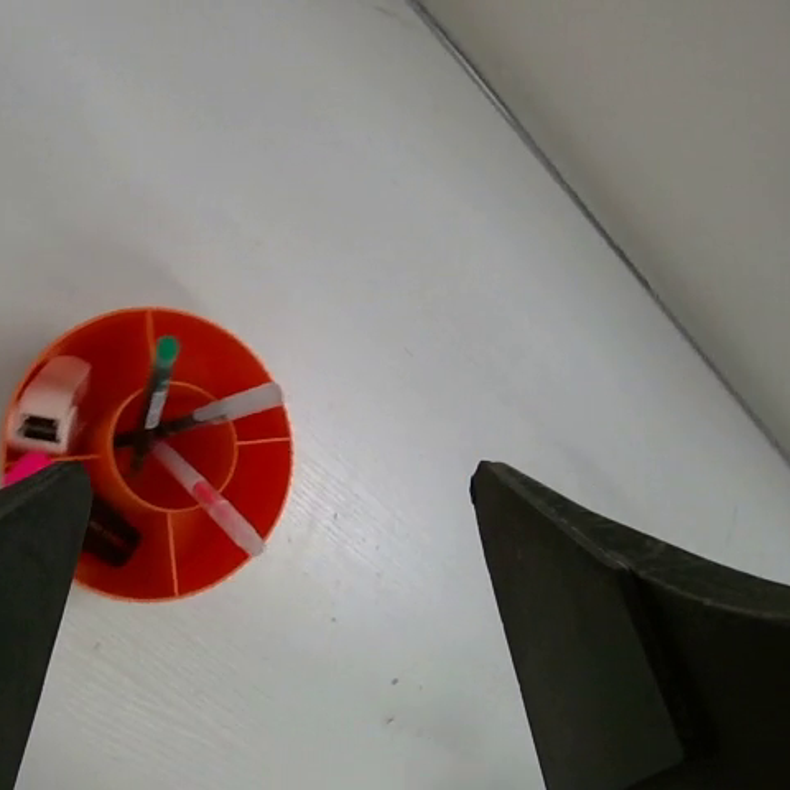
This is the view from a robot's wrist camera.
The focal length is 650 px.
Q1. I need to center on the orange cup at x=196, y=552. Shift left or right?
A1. Left.

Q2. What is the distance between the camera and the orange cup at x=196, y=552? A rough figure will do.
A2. 0.34 metres.

